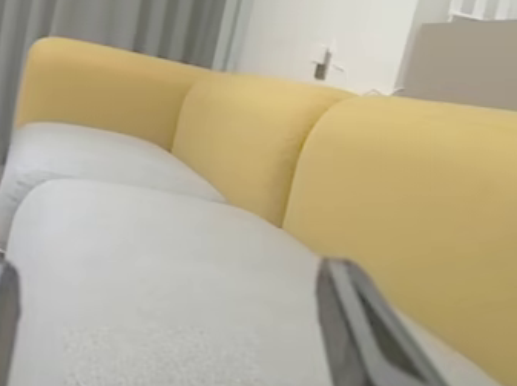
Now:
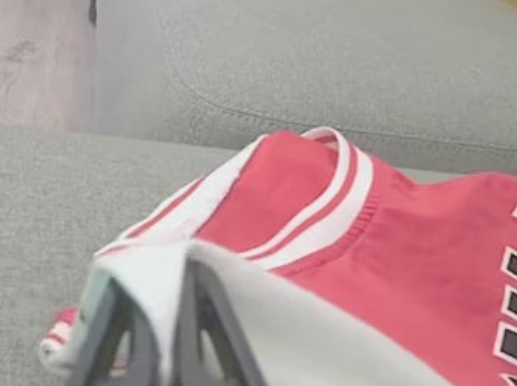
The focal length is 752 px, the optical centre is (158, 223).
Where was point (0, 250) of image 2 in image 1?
out of view
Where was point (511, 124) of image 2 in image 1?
out of view
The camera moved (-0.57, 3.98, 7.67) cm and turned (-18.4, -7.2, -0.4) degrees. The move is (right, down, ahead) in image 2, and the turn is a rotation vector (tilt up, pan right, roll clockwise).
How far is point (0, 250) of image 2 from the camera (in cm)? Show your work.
In image 1: out of view, so can't triangulate
Depth by eye ≈ 27.4 cm
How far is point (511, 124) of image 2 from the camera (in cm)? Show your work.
In image 1: out of view, so can't triangulate
Depth by eye ≈ 61.6 cm
